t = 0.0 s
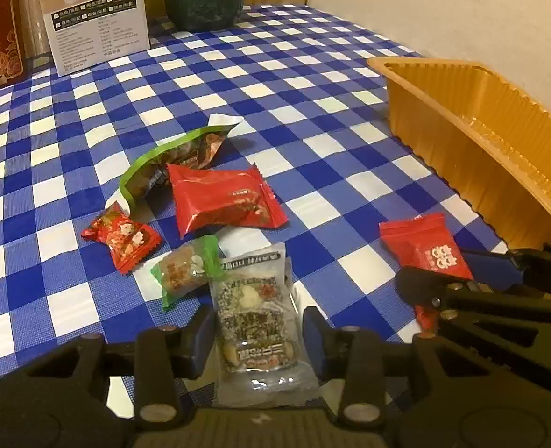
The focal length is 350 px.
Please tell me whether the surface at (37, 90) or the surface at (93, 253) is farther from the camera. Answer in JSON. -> {"estimate": "surface at (37, 90)"}
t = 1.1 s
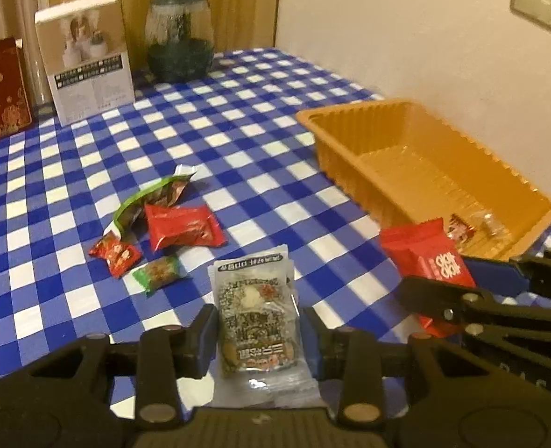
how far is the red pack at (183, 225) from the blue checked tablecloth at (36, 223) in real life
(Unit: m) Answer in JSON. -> {"estimate_m": 0.177}
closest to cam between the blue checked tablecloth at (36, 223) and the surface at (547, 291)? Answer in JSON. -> {"estimate": "surface at (547, 291)"}
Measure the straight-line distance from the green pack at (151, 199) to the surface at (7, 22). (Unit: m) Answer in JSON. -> {"estimate_m": 1.287}
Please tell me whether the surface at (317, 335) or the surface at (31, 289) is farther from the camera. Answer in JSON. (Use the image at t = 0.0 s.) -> {"estimate": "surface at (31, 289)"}
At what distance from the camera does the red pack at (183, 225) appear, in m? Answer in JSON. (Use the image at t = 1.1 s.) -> {"estimate_m": 0.296}
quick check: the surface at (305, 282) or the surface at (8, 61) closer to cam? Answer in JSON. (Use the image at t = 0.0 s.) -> {"estimate": "surface at (305, 282)"}
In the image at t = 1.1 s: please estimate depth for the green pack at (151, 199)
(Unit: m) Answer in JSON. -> {"estimate_m": 0.316}
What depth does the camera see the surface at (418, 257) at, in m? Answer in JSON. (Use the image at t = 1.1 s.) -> {"estimate_m": 0.175}
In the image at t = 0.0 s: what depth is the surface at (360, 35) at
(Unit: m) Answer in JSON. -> {"estimate_m": 0.528}
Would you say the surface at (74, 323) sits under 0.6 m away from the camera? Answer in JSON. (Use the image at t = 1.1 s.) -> {"estimate": true}
